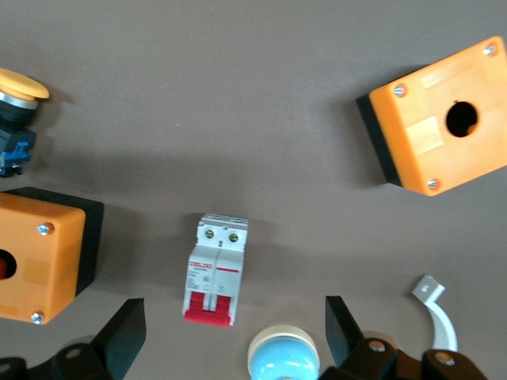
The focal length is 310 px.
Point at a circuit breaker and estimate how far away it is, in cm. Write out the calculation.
Location: (213, 271)
Opposite edges: (188, 265), (241, 274)
Apparent span = √((241 - 188)² + (274 - 265)²) = 54 px
Physical span ≈ 3.6 cm
Depth = focal length × physical span / apparent span = 310 × 3.6 / 54 = 20.7 cm
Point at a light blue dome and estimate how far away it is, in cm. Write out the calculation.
Location: (284, 353)
Opposite edges: (248, 352), (317, 352)
Apparent span = 317 - 248 = 69 px
Physical span ≈ 6.1 cm
Depth = focal length × physical span / apparent span = 310 × 6.1 / 69 = 27.4 cm
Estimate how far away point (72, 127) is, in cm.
25.3
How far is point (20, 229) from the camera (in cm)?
19.9
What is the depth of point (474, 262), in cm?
27.0
